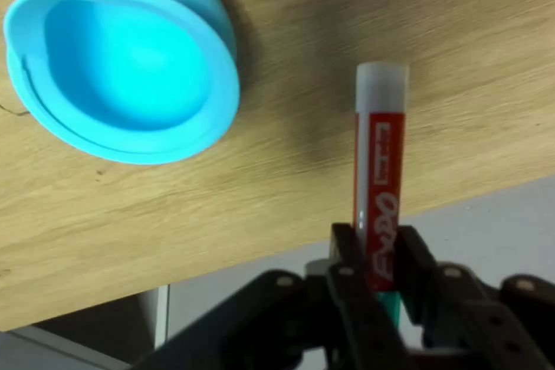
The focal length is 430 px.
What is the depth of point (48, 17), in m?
0.182
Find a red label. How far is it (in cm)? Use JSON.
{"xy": [387, 123], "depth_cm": 14.9}
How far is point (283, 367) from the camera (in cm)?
12.1
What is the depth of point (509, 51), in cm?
28.7
